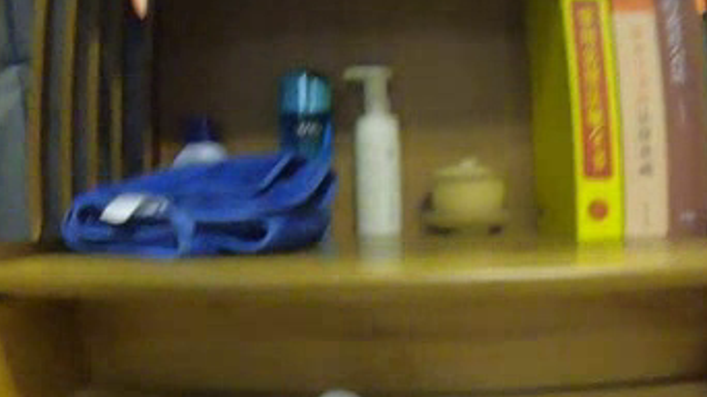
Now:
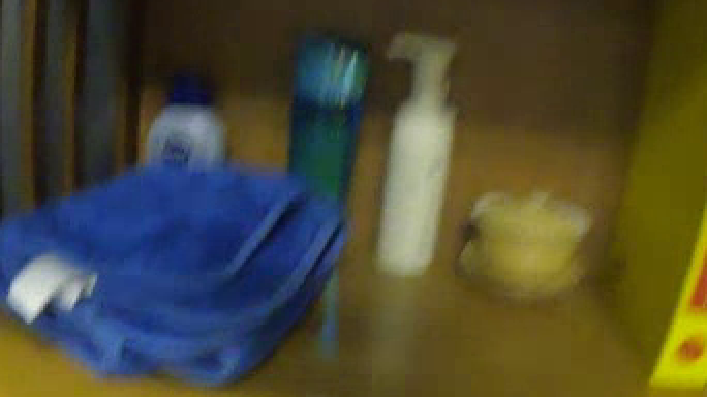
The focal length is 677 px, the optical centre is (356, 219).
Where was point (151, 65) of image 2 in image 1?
[168, 122]
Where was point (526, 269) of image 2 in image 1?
[471, 205]
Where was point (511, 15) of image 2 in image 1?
[424, 45]
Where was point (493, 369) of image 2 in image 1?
[459, 245]
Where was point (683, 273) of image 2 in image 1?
[571, 155]
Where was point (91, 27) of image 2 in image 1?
[128, 81]
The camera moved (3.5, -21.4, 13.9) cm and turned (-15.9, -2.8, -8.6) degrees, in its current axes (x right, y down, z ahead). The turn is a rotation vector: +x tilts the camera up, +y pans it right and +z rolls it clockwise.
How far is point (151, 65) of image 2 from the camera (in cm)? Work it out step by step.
Match in image 1: (168, 122)
Lens distortion: too large to triangulate
Estimated depth ≈ 56.0 cm
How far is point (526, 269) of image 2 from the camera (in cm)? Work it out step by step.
Match in image 1: (471, 205)
Lens distortion: too large to triangulate
Estimated depth ≈ 47.6 cm
